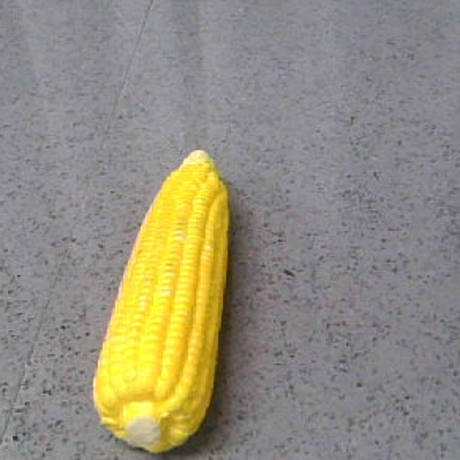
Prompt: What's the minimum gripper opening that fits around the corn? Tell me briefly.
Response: Close to 0.047 meters.

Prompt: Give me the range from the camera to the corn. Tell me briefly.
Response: 0.304 meters, roughly.

